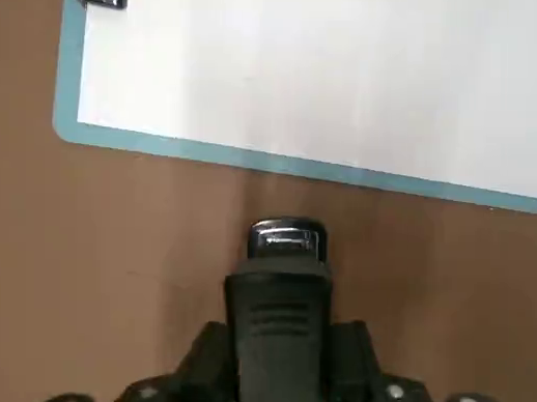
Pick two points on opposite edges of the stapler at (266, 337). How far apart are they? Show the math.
Physical size ~ 2.8 cm
Edges: (230, 337), (327, 337)
Size in pixels = 327 - 230 = 97 px
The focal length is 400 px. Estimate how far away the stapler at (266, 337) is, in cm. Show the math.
Distance from the camera = focal length * physical size / size in pixels = 400 * 2.8 / 97 = 11.5 cm
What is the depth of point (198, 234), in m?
0.20
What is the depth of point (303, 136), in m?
0.20
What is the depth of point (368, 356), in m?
0.12
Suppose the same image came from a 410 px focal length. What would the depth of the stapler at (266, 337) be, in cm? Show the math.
Distance from the camera = focal length * physical size / size in pixels = 410 * 2.8 / 97 = 11.8 cm
